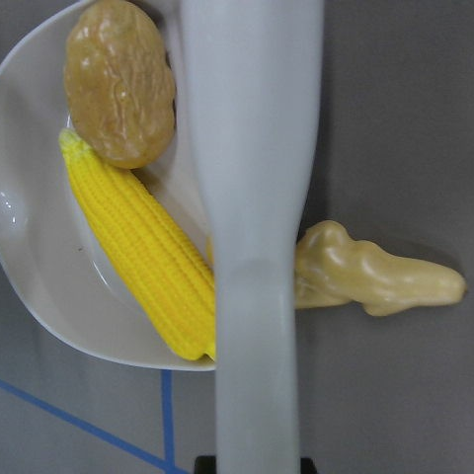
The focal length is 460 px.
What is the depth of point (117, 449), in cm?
40.5
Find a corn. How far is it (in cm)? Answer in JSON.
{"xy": [151, 254], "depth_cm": 27.6}
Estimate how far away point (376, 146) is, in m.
0.231
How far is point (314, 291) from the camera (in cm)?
24.0
